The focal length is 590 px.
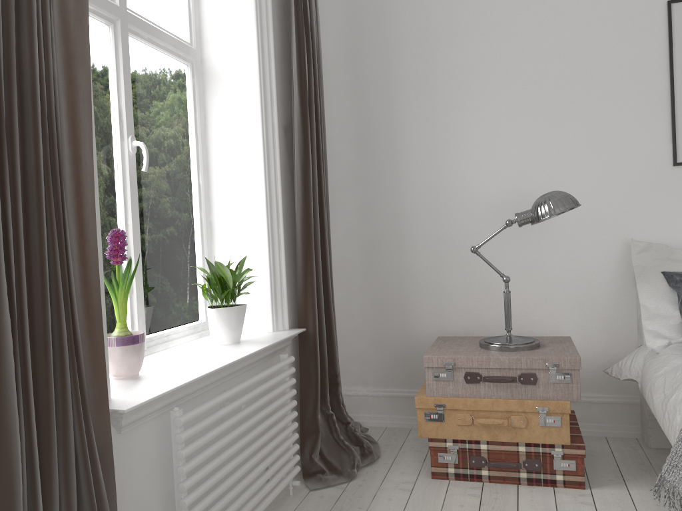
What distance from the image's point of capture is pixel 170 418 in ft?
5.64

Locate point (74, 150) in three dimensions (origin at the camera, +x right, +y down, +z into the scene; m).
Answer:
(-0.61, -0.24, 1.35)

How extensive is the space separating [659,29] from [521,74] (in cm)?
67

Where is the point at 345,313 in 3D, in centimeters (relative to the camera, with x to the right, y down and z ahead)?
(3, 34, 345)

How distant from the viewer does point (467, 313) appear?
3245 millimetres

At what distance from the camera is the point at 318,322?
9.33 ft

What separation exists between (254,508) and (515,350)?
1278mm

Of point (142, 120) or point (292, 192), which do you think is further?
point (292, 192)

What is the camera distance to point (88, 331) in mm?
1372

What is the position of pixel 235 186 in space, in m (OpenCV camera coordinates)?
(-0.48, -0.32, 2.71)

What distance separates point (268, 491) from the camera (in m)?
2.23

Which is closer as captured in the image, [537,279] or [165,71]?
[165,71]

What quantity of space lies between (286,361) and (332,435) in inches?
23.5

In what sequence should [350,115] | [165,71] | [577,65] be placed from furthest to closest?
1. [350,115]
2. [577,65]
3. [165,71]

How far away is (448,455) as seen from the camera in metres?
2.59

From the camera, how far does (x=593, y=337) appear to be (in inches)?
121

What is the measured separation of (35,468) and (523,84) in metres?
2.82

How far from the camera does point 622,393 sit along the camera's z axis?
3035 millimetres

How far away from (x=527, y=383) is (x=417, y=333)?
3.03 feet

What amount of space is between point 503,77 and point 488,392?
1.67m

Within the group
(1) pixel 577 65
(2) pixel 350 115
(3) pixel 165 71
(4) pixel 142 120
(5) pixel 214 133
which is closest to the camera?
(4) pixel 142 120

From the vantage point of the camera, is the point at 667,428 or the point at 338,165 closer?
the point at 667,428

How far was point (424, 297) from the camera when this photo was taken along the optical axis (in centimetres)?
331
